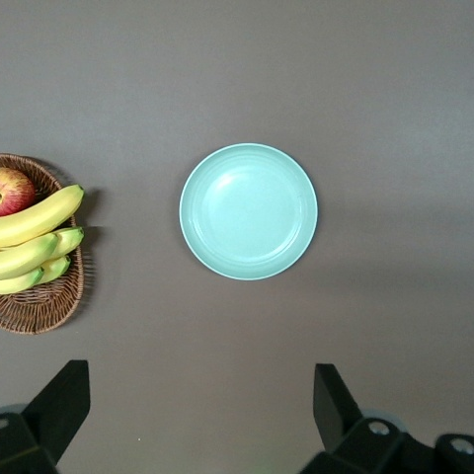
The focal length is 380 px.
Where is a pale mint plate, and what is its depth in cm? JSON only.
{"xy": [248, 204], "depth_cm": 57.0}
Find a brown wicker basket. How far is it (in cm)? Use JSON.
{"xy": [38, 310], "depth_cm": 61.6}
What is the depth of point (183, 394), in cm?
64.3
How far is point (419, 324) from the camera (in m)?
0.595
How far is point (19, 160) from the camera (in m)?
0.555
